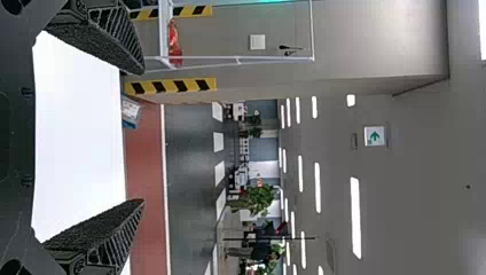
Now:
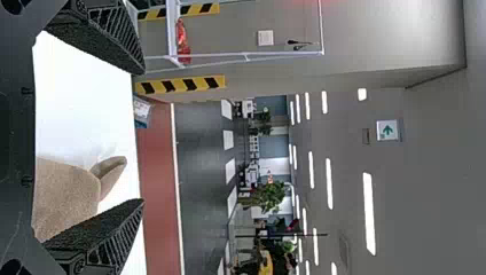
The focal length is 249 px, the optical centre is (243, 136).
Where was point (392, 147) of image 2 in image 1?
[379, 152]
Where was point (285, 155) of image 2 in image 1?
[275, 158]
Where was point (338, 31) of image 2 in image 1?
[329, 38]
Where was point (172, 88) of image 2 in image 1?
[163, 89]
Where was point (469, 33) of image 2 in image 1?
[452, 45]
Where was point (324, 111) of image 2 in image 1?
[314, 116]
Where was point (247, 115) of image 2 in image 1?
[237, 117]
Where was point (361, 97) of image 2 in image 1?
[350, 103]
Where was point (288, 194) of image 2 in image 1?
[277, 197]
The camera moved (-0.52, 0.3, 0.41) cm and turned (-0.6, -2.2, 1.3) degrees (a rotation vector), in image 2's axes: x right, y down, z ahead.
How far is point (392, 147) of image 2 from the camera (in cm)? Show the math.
Same point in image 1: (379, 152)
Lens distortion: small
With the camera's turn undone = (379, 152) rotated by (0.6, 2.2, -1.3) degrees = (392, 146)
Disparity in y = 146 - 147 = -1 px, too small to triangulate
Depth ≈ 310.3 cm
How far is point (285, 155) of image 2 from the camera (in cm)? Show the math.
Same point in image 1: (275, 158)
Lens distortion: small
With the camera's turn undone = (275, 158) rotated by (0.6, 2.2, -1.3) degrees = (285, 155)
Disparity in x = 285 - 285 = 0 px, too small to triangulate
Depth ≈ 902.7 cm
